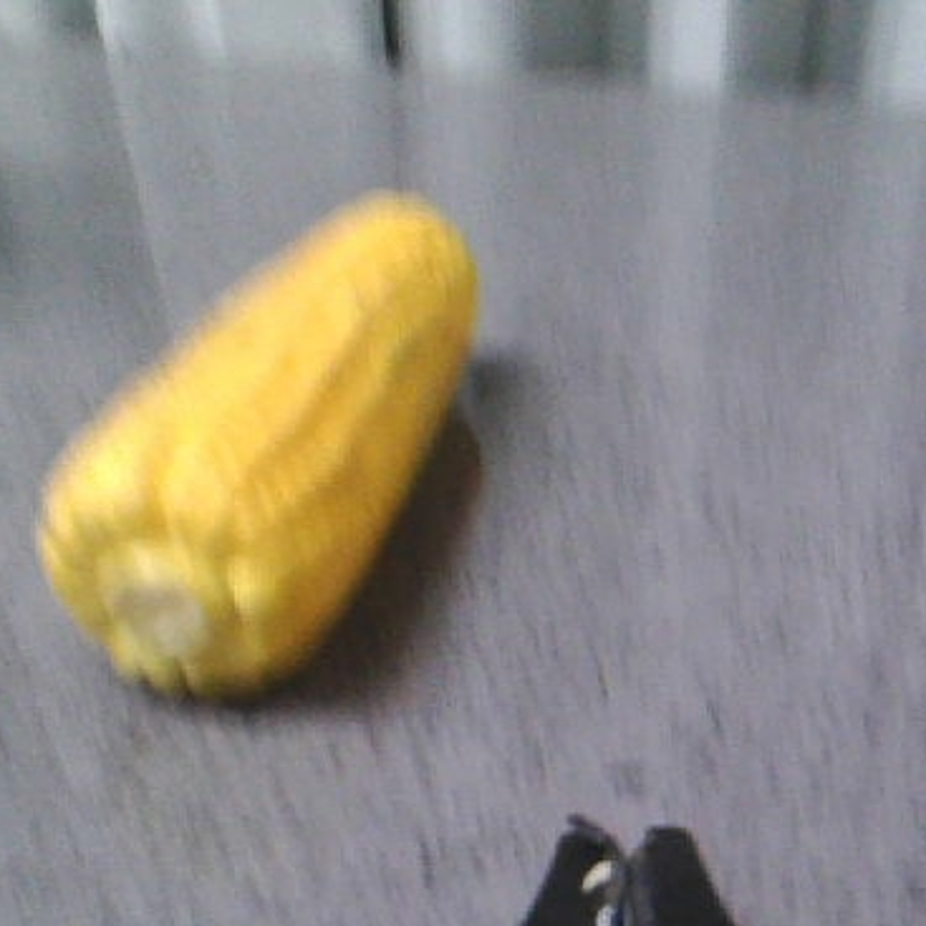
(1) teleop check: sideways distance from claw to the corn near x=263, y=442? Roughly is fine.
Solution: Probably 6 cm to the left.
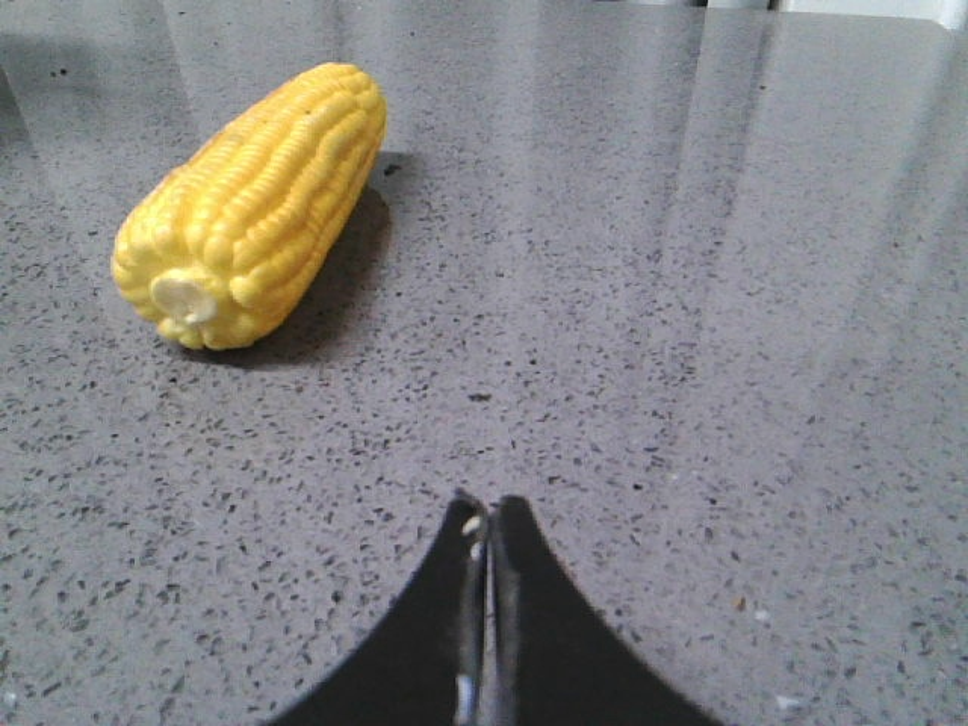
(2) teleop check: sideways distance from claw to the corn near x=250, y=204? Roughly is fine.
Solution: Probably 6 cm to the left.
